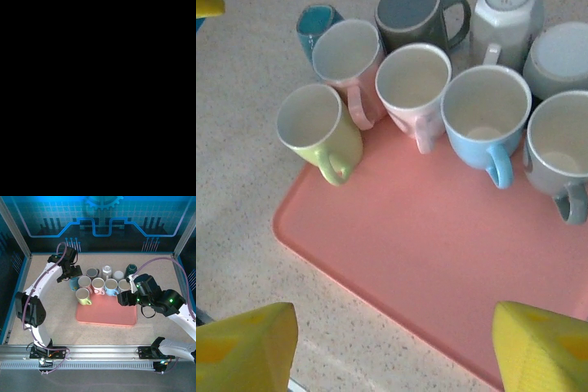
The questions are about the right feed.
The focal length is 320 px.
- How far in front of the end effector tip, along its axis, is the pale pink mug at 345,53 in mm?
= 338
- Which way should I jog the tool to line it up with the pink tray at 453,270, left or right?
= right
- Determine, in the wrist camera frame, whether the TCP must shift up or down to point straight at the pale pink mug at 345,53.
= up
